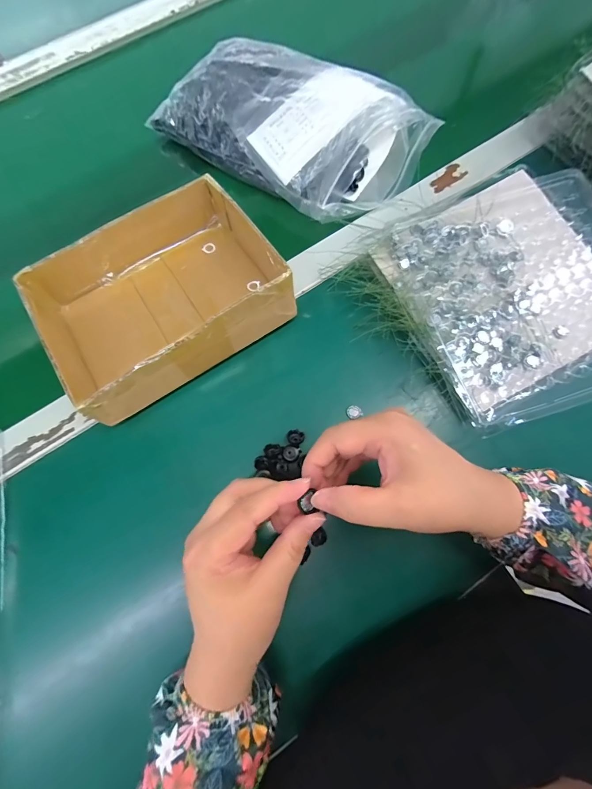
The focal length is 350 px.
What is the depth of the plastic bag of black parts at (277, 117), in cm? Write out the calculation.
Edge pixels: (192, 68), (410, 184)
Real span ~ 26.9 cm
Span in pixels = sqrt((410 - 192)**2 + (184 - 68)**2) = 247 px
Depth = focal length * real span / span in pixels = 350 * 26.9 / 247 = 38.1 cm
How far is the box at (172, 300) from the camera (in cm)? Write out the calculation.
Edge pixels: (51, 364), (273, 246)
Real span ~ 23.2 cm
Span in pixels = sqrt((273 - 51)**2 + (364 - 246)**2) = 251 px
Depth = focal length * real span / span in pixels = 350 * 23.2 / 251 = 32.4 cm
